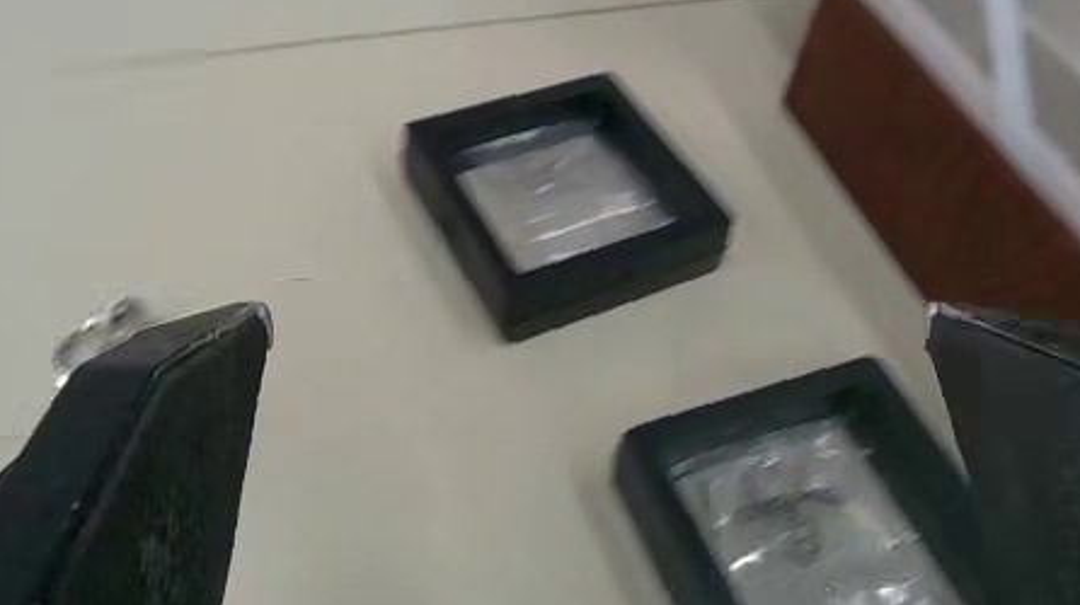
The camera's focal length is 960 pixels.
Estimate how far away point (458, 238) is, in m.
0.25
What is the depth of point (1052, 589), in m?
0.08
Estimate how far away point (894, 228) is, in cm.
26.6
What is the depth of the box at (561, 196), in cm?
26.1
